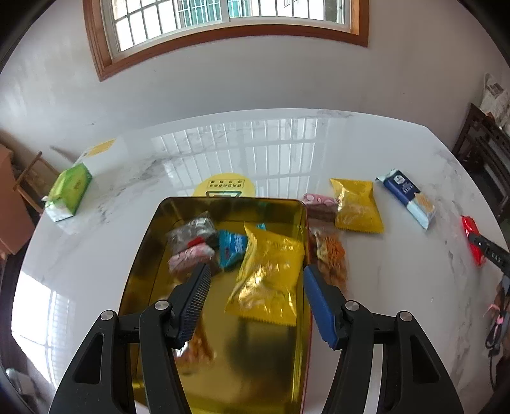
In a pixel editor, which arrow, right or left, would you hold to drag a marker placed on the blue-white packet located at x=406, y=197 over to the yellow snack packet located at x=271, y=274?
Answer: Left
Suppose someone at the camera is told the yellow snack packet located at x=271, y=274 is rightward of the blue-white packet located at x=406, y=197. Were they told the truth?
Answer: No
